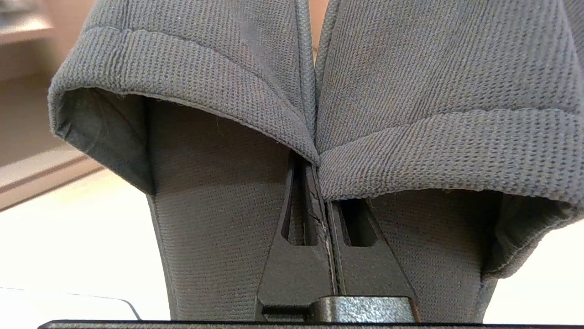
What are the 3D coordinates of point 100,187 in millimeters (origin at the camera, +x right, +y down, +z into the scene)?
(-576, 67, 865)

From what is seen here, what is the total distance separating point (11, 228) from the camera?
74.3cm

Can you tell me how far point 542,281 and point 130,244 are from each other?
1.156 m

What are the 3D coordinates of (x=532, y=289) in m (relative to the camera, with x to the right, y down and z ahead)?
(0.670, 0.350, 0.821)

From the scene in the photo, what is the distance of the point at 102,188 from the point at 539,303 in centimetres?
127.8

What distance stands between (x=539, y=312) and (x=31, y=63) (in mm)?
1689

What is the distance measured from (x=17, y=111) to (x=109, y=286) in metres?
0.662

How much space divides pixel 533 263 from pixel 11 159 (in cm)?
153.2

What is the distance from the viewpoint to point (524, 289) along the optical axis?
818 millimetres

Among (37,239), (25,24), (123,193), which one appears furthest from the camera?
(123,193)

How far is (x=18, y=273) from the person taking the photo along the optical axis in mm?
672

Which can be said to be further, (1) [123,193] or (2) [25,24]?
(1) [123,193]

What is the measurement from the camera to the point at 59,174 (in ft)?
2.692

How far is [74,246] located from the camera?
733 millimetres

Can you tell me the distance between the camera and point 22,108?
0.916 meters

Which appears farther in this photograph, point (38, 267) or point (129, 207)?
point (129, 207)

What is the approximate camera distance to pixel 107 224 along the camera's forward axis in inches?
31.12

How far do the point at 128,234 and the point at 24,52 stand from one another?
0.697 metres

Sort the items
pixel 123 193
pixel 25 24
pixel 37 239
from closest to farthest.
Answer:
pixel 25 24, pixel 37 239, pixel 123 193

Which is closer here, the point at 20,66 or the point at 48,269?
the point at 48,269

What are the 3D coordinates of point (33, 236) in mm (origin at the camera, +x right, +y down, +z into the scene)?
(-663, 181, 738)

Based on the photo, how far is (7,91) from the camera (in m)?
0.958

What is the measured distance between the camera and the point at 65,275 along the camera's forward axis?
26.95 inches
